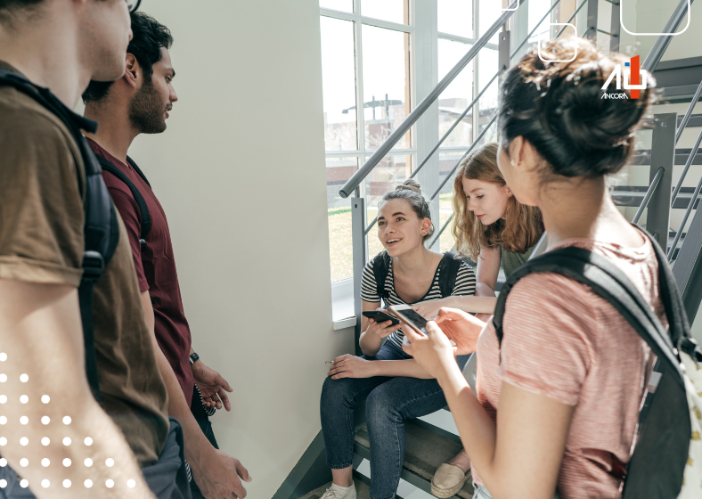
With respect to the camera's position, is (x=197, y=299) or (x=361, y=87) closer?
(x=197, y=299)

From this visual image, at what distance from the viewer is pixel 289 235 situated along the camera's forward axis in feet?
5.71

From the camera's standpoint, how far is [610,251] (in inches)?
22.7

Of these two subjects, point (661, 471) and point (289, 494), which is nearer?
point (661, 471)

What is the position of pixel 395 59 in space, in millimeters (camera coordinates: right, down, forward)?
(239, -1012, 2363)

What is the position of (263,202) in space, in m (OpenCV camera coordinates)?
(-0.33, -0.17, 1.66)

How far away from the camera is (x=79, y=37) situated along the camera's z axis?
1.63 ft

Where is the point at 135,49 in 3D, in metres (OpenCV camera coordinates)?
(-0.47, -0.44, 0.98)

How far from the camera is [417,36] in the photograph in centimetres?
241

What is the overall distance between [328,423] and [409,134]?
1589 mm

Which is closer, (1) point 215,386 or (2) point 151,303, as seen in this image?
(2) point 151,303

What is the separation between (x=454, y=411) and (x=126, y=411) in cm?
45

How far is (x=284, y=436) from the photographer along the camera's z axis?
5.98 ft

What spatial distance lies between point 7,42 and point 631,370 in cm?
81

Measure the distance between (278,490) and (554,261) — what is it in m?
1.68

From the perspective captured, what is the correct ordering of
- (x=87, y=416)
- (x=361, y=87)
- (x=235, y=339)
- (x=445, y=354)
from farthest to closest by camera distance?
(x=361, y=87) > (x=235, y=339) > (x=445, y=354) > (x=87, y=416)

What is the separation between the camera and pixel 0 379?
37 cm

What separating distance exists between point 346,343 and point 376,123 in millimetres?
1144

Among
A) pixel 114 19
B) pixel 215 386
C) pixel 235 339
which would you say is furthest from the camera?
pixel 235 339

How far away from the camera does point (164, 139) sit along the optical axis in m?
1.40

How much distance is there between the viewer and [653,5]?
333 centimetres

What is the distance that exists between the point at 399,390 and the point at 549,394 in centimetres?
113

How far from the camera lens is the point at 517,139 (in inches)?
24.6
